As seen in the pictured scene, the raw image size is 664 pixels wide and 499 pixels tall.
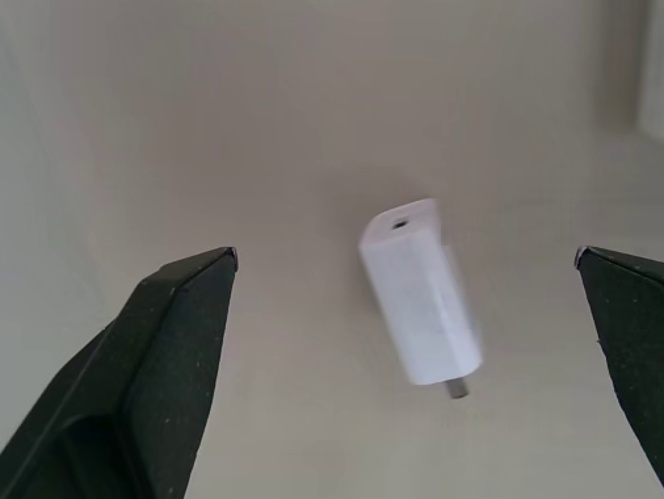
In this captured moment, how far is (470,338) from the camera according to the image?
0.477 feet

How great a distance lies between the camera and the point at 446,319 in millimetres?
144

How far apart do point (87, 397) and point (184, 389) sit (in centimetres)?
1.6

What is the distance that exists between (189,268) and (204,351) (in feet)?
0.04

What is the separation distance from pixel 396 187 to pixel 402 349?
49 millimetres

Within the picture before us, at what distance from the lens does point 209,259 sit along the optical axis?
0.09m

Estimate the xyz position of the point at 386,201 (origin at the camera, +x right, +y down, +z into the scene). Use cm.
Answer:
(1.7, -1.5, 15.9)

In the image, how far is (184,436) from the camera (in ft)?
0.25

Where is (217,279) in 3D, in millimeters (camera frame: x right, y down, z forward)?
(-20, 5, 93)

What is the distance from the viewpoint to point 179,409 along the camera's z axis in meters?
0.07

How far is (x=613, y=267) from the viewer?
0.09 meters

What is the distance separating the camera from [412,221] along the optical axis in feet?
0.48

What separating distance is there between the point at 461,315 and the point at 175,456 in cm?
9.3

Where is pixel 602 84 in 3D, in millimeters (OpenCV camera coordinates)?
(75, -46, 137)

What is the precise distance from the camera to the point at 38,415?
61 millimetres

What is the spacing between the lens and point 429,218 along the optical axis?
14.6 centimetres
